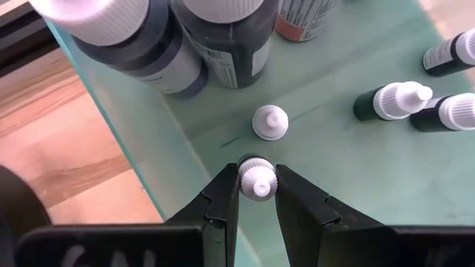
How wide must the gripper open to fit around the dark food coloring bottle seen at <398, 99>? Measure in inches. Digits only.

0.7

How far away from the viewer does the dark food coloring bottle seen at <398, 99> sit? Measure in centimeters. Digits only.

10.8

